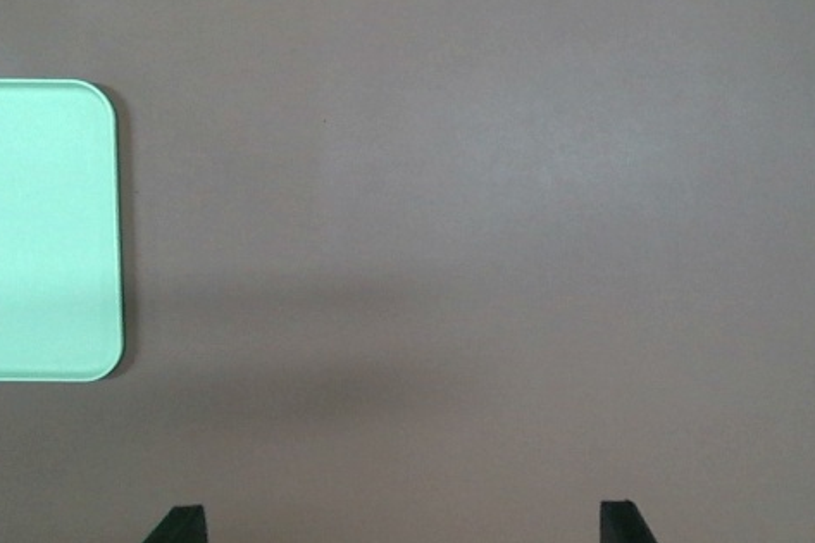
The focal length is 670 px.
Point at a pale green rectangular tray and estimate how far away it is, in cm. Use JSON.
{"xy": [6, 171], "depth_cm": 58.3}
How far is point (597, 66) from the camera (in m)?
0.580
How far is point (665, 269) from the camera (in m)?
0.596
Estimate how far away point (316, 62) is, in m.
0.579
